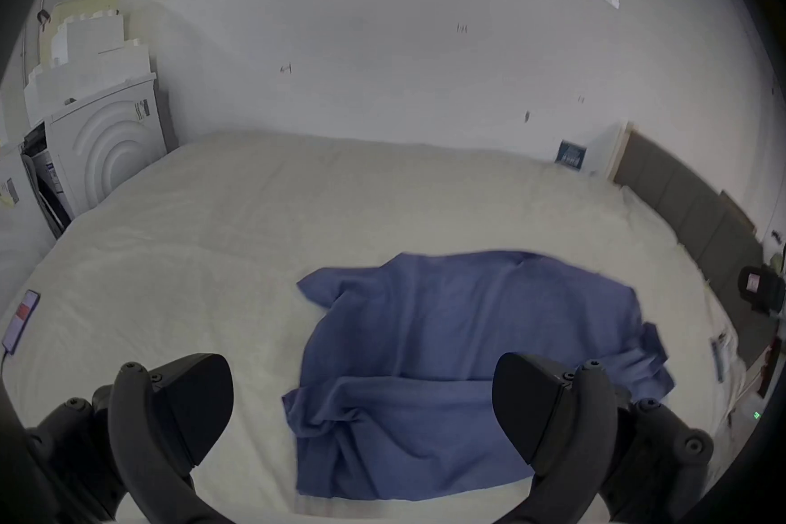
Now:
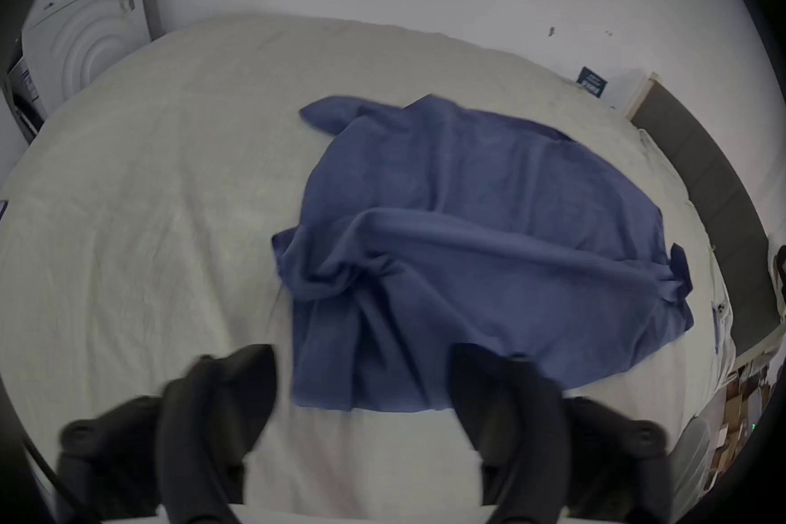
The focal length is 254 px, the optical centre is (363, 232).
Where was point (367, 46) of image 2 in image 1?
[354, 185]
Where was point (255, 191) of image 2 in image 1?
[267, 356]
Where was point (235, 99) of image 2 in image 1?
[245, 262]
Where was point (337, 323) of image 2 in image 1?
[323, 451]
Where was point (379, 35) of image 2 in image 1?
[366, 163]
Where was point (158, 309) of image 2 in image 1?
hidden
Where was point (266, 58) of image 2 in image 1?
[268, 209]
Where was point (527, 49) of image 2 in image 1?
[506, 141]
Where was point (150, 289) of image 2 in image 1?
hidden
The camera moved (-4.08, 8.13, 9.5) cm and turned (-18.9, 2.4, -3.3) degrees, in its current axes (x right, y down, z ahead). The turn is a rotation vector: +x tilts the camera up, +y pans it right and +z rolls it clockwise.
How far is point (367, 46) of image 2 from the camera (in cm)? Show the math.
Same point in image 1: (354, 185)
Lens distortion: too large to triangulate
Estimated depth: about 43.9 cm
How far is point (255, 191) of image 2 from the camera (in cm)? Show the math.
Same point in image 1: (267, 356)
Lens distortion: too large to triangulate
Estimated depth: about 19.6 cm
